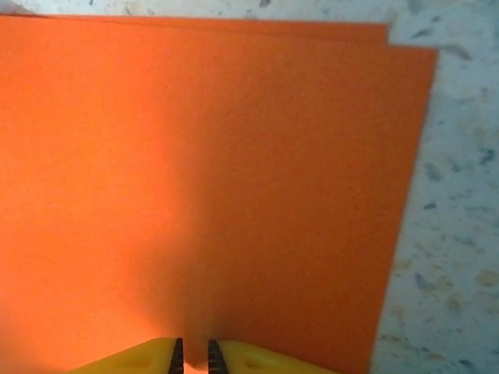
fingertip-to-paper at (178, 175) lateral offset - Left: 0.4 cm
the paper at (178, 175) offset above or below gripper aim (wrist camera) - Up: 4.0 cm
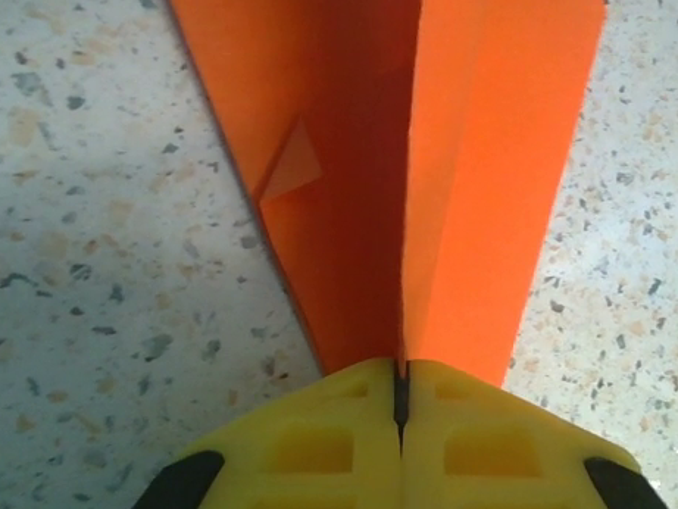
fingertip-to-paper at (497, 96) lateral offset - Right: 1.9 cm
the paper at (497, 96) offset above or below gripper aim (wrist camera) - Up: 3.5 cm
